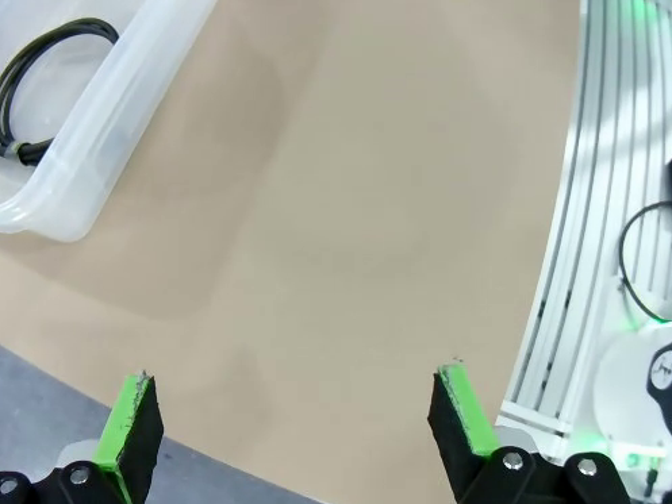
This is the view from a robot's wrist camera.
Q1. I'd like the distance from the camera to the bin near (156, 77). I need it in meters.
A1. 0.352

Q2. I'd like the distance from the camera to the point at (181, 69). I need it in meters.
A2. 0.400

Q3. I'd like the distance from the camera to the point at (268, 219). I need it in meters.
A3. 0.368

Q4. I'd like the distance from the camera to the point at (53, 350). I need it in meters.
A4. 0.327

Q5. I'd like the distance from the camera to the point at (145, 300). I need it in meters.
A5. 0.344

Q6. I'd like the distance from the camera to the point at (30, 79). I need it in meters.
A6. 0.381

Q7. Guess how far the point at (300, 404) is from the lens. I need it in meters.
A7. 0.333

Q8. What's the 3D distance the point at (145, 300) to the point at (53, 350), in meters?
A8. 0.086

